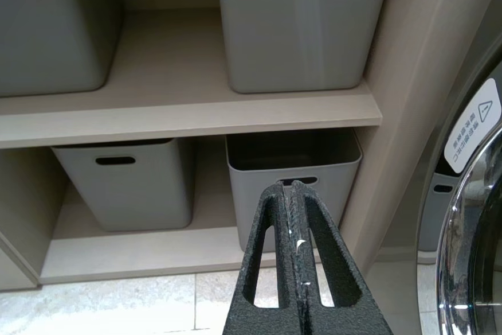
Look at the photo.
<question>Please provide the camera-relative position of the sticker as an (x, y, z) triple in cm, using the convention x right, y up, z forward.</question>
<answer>[20.6, 8.7, 33.7]</answer>
